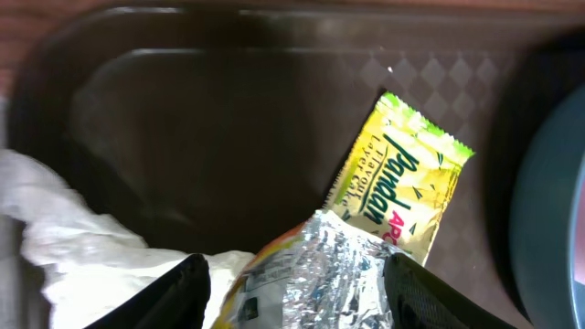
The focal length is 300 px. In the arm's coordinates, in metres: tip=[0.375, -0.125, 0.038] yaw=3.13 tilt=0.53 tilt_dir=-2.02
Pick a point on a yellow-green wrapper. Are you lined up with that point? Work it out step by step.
Yellow-green wrapper: pixel (390, 193)
Going straight down, the gripper lands at: (269, 238)
Offset right in the picture ≈ 0.060 m
Offset up in the picture ≈ 0.021 m
Picture right, in the arm's axes = (cos(yaw), sin(yaw)) = (cos(3.13), sin(3.13)) = (-1.000, 0.012)
Picture up, in the arm's axes = (-sin(yaw), cos(yaw)) = (-0.012, -1.000)
Move = offset right × picture right + offset up × picture up = 0.060 × (-1.000, 0.012) + 0.021 × (-0.012, -1.000) = (-0.060, -0.020) m
Target = tip + move = (0.375, -0.125) + (-0.060, -0.020) = (0.315, -0.145) m
Length of the move = √((-0.060)² + (-0.020)²) = 0.063 m
Lined up (within 0.02 m)? 0.063 ≥ 0.02, so no
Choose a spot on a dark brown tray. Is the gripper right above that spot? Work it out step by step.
Dark brown tray: pixel (192, 106)
Going straight down, the gripper lands at: (269, 238)
Offset right in the picture ≈ -0.036 m
Offset up in the picture ≈ 0.060 m
Picture right, in the arm's axes = (cos(yaw), sin(yaw)) = (cos(3.13), sin(3.13)) = (-1.000, 0.012)
Picture up, in the arm's axes = (-sin(yaw), cos(yaw)) = (-0.012, -1.000)
Move = offset right × picture right + offset up × picture up = -0.036 × (-1.000, 0.012) + 0.060 × (-0.012, -1.000) = (0.035, -0.060) m
Target = tip + move = (0.375, -0.125) + (0.035, -0.060) = (0.410, -0.185) m
Length of the move = √(0.035² + (-0.060)²) = 0.069 m
Lined up (within 0.02 m)? 0.069 ≥ 0.02, so no
